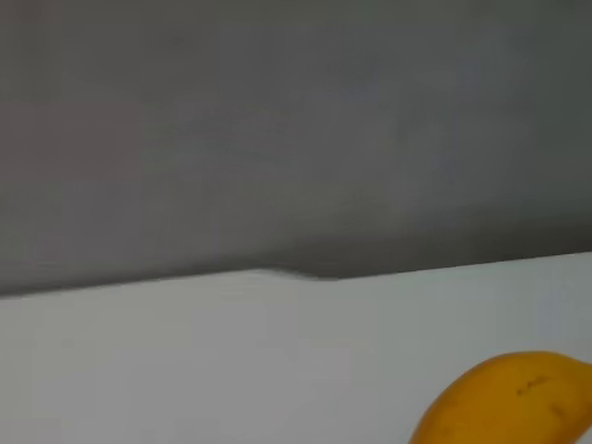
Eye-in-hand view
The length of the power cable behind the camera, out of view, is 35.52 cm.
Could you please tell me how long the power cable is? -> The power cable is 35.52 cm long.
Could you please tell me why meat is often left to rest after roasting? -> Resting helps the meat keep more of its juices when it is cut.
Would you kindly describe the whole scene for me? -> A pale, plain surface fills the lower part of the view, and a dull grey background fills the upper part. A rounded yellow-orange object, possibly a fruit, is partly visible in the lower right corner. The image is somewhat dim and blurry.
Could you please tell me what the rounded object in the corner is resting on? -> It is resting on the white surface.
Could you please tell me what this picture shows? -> It shows part of a smooth, yellow-orange object with a few dark marks, lying on a white surface with a plain grey area behind it.
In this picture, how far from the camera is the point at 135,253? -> Roughly 50.2 centimeters
